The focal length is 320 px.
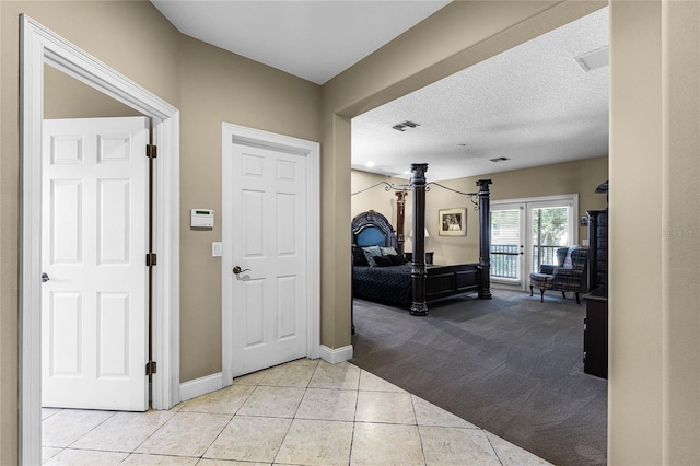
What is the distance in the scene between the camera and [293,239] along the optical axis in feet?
10.1

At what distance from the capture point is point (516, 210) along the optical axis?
7.09 metres

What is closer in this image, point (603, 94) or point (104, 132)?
point (104, 132)

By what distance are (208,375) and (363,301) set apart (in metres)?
3.66

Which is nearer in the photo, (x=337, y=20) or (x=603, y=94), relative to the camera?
(x=337, y=20)

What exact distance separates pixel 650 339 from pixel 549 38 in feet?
7.27

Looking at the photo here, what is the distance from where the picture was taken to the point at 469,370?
2.94m

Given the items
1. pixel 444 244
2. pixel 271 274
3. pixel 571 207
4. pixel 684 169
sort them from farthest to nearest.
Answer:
1. pixel 444 244
2. pixel 571 207
3. pixel 271 274
4. pixel 684 169

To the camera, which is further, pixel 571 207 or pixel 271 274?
pixel 571 207

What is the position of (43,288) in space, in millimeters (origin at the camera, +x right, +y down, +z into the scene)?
(-2098, 378, 2174)

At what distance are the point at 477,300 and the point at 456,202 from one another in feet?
9.30

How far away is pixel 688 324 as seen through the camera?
2.80ft

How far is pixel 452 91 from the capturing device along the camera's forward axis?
3.27 m

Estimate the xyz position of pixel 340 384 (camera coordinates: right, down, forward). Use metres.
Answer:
(-0.08, 1.25, 2.62)

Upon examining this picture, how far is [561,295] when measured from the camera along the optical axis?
20.7 ft

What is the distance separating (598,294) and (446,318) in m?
2.01

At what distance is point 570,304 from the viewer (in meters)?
5.60

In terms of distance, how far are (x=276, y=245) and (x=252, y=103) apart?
125cm

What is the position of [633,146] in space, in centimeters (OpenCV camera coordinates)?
(118, -36, 132)

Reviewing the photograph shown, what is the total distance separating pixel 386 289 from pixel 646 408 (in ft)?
13.6

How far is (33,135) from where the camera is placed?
4.16 feet

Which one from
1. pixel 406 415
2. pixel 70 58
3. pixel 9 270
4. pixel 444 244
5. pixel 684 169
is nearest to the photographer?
pixel 684 169

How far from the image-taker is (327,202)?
10.1ft
